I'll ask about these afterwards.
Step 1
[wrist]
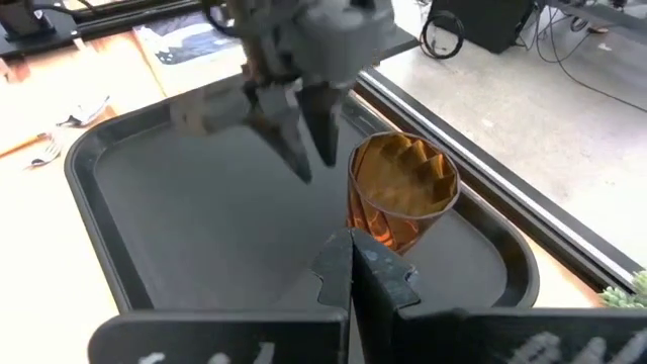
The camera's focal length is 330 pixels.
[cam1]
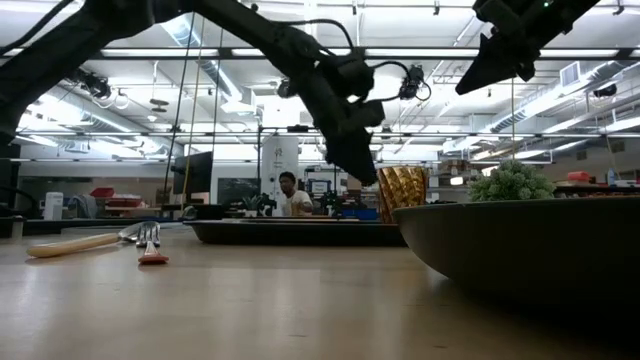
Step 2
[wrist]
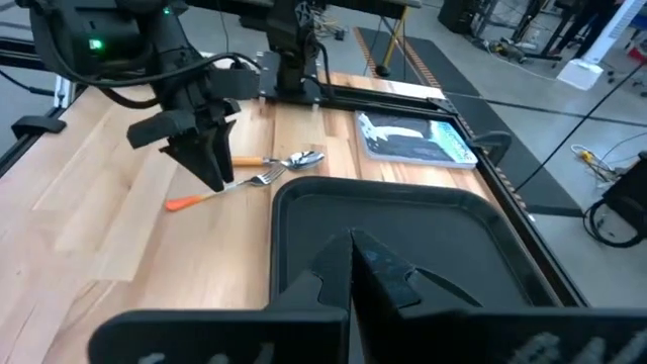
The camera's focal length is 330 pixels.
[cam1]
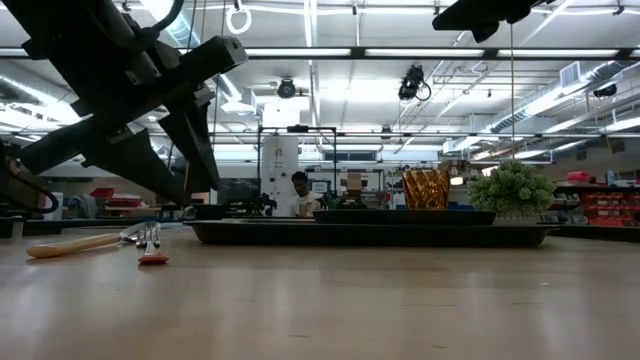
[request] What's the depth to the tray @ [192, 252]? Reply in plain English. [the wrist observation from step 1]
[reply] Measured from the camera, the tray @ [192, 252] is 33.9 centimeters away.
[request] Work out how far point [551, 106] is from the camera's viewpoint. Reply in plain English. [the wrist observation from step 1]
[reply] The distance between the lens and point [551, 106] is 200.1 centimeters.
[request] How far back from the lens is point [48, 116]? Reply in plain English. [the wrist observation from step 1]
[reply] The distance from the camera to point [48, 116] is 44.8 centimeters.
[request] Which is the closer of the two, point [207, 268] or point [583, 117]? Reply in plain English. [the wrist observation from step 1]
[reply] Measured from the camera, the closer of point [207, 268] and point [583, 117] is point [207, 268].
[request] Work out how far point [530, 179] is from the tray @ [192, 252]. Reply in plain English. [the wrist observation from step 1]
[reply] The Euclidean distance from point [530, 179] to the tray @ [192, 252] measures 175.1 centimeters.
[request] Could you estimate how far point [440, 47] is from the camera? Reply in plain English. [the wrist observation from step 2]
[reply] In camera coordinates, point [440, 47] has a depth of 438.2 centimeters.
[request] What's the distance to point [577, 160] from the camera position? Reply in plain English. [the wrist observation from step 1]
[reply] The camera is separated from point [577, 160] by 172.4 centimeters.
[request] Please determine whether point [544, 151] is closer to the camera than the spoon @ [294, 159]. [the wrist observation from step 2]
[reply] no
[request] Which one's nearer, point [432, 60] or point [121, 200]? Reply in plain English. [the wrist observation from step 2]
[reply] Of point [432, 60] and point [121, 200], the camera is closer to point [121, 200].
